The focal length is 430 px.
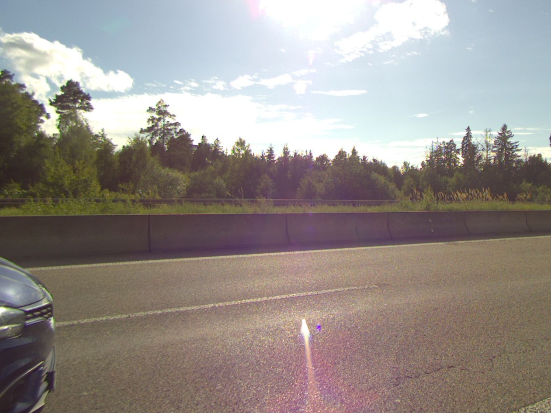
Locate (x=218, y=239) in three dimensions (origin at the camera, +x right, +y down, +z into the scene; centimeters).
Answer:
(-136, 78, 1065)

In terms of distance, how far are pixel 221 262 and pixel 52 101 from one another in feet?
240

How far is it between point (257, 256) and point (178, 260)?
1.59 m

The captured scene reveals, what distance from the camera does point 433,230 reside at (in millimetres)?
13797

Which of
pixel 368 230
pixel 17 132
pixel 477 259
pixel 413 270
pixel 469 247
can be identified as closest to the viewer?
pixel 413 270

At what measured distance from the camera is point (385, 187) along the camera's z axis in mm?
76980

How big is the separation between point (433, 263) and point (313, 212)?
430 centimetres

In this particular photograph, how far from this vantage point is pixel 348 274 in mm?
7386

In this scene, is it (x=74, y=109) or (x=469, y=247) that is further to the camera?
(x=74, y=109)

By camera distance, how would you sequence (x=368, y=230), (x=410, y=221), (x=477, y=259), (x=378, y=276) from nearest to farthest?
(x=378, y=276) < (x=477, y=259) < (x=368, y=230) < (x=410, y=221)

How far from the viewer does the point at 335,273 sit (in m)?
7.36

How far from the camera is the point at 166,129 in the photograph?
3018 inches

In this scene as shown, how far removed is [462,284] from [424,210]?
7.67 m

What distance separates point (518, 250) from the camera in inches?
403

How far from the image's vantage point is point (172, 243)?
10125 mm

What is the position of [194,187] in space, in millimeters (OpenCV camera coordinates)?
(-10995, -2575, 60052)

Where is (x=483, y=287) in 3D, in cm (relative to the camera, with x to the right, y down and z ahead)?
(317, 119, 636)

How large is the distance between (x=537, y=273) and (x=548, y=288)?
1234mm

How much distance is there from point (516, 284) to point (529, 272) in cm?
118

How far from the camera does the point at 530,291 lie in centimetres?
626

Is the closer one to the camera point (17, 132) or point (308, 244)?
point (308, 244)

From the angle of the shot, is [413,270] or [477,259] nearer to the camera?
[413,270]

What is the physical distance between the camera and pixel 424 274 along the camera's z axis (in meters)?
7.32
